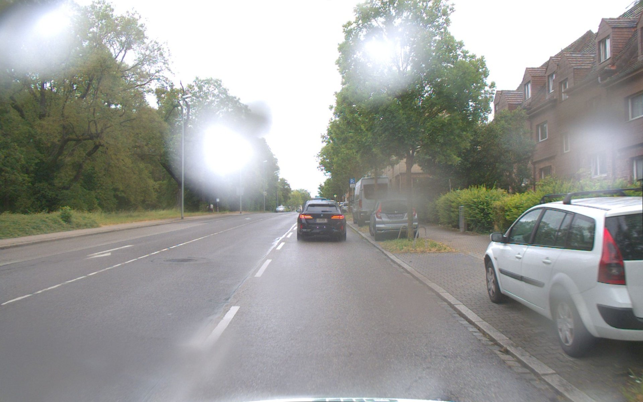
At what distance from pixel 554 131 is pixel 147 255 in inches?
997

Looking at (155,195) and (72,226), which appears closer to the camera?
(72,226)

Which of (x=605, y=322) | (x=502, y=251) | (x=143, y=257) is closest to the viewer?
(x=605, y=322)

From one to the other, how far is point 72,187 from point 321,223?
3793 cm

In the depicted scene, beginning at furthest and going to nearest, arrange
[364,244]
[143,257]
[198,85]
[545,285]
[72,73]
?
1. [198,85]
2. [72,73]
3. [364,244]
4. [143,257]
5. [545,285]

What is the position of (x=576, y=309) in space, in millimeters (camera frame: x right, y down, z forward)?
(2453, 1048, 5306)

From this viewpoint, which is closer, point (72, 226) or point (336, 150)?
point (72, 226)

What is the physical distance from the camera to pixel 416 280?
10.6m

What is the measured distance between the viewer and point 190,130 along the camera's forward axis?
6676cm

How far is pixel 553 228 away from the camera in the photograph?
20.1 ft

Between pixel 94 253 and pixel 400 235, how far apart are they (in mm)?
10144

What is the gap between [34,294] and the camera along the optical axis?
28.0ft

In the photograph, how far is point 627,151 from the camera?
24340 mm

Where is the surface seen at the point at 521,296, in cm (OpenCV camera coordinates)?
(253, 122, 703)

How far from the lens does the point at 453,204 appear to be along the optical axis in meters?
24.0

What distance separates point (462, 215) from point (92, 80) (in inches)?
1609

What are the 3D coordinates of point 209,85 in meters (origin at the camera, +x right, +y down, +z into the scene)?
(-16.88, -15.33, 77.91)

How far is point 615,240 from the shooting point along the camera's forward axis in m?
4.81

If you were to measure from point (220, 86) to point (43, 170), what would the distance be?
116 ft

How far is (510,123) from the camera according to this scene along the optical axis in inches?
1053

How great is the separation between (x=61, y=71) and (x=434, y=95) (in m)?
34.3

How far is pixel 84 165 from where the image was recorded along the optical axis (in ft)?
159
